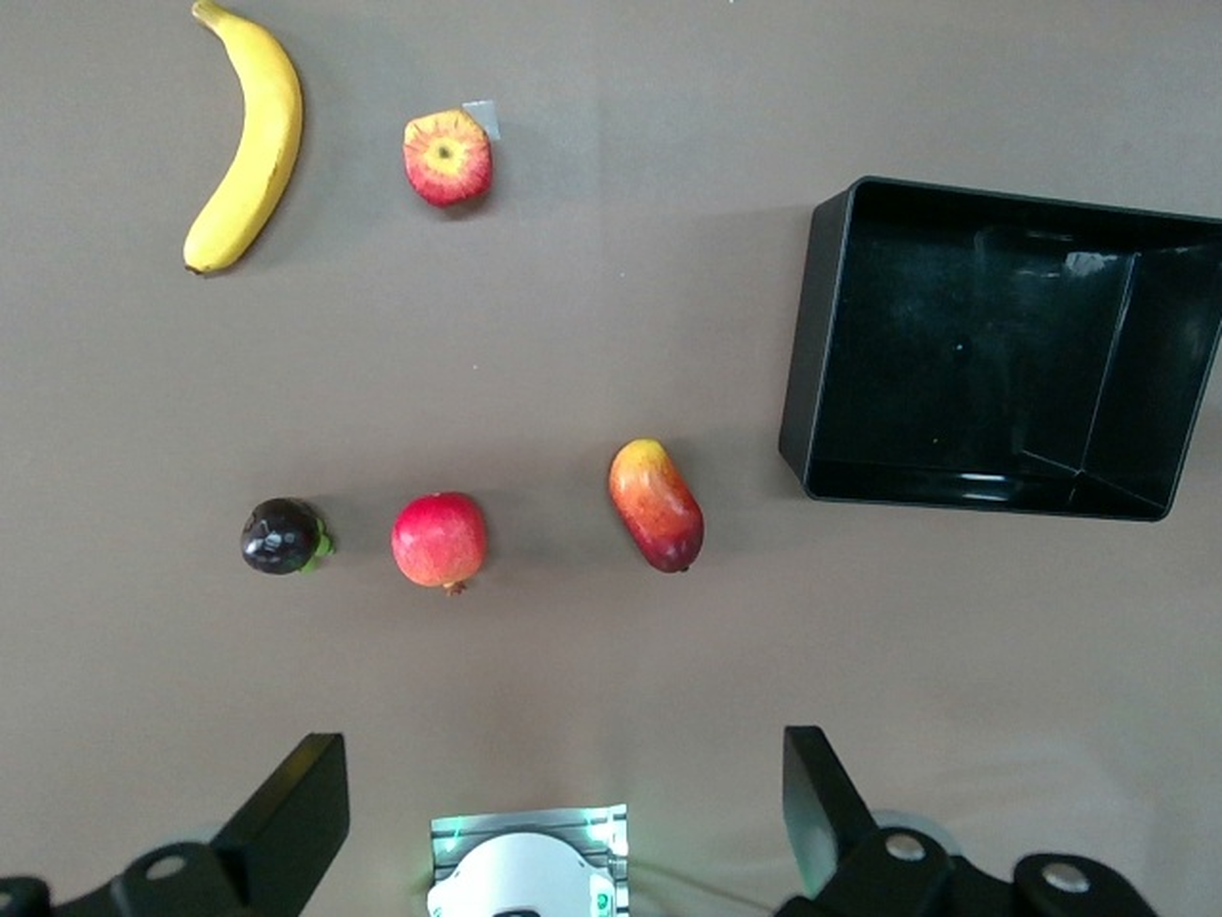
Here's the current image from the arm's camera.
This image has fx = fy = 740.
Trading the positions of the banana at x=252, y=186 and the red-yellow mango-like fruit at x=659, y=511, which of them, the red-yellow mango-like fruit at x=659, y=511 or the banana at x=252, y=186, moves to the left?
The red-yellow mango-like fruit.
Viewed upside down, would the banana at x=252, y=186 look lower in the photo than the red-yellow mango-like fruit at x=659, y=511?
Yes.
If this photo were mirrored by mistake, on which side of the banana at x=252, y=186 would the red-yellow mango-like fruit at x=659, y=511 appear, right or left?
Left.
